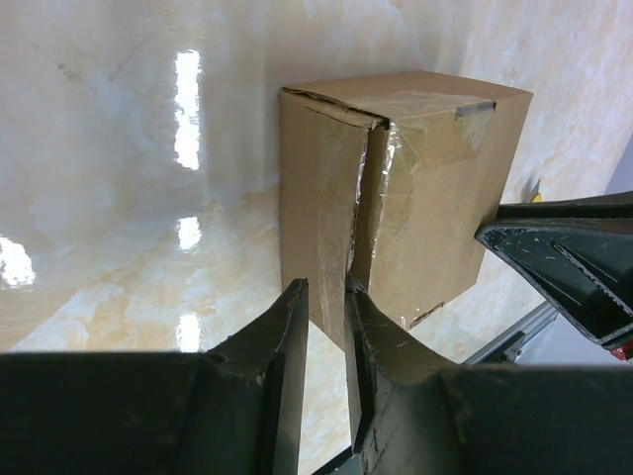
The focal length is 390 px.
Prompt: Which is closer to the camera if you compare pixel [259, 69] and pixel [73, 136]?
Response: In this photo, of pixel [259, 69] and pixel [73, 136], the one closer to the camera is pixel [73, 136].

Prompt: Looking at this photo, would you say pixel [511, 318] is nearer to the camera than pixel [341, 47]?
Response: No.

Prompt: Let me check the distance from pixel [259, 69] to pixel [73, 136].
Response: The segment joining pixel [259, 69] and pixel [73, 136] has a length of 70 mm.

